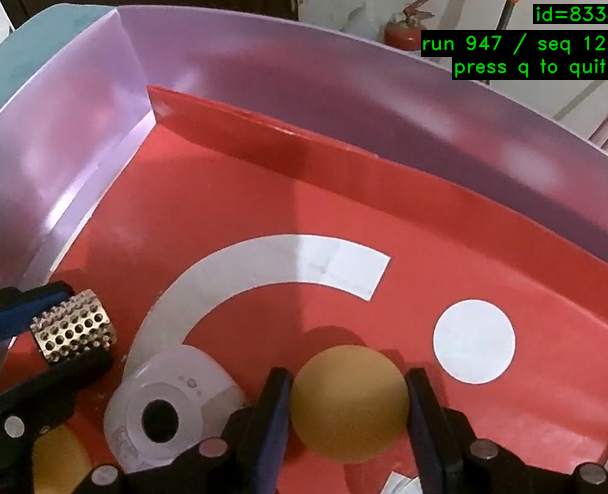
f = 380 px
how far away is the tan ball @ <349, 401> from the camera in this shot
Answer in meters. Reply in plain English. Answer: Around 0.103 metres.
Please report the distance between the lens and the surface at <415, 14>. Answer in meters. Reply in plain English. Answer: 0.869 metres or so.
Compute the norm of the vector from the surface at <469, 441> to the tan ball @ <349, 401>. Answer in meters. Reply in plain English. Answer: approx 0.039 metres
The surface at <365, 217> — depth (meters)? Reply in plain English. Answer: Around 0.147 metres.
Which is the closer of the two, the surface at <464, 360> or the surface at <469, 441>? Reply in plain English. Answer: The nearer one is the surface at <469, 441>.
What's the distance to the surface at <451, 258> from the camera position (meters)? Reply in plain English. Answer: It's about 0.136 metres away.
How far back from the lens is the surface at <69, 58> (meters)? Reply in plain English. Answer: 0.128 metres.
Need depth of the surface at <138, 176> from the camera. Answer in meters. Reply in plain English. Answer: 0.169 metres, roughly.
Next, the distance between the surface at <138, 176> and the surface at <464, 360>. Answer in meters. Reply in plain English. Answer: roughly 0.165 metres
